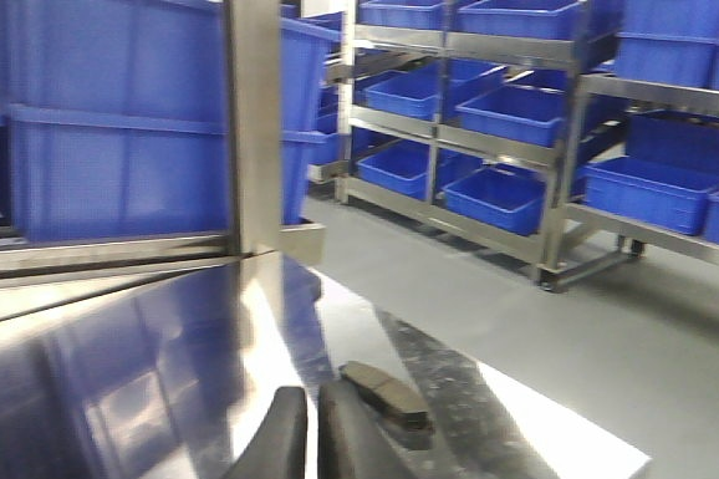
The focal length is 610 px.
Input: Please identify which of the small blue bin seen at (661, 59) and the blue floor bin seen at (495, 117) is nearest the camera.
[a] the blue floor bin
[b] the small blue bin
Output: b
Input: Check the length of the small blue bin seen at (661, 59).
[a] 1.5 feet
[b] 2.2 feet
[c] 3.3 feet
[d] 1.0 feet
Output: d
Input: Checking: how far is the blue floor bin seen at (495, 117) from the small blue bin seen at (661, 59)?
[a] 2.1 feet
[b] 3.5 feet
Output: a
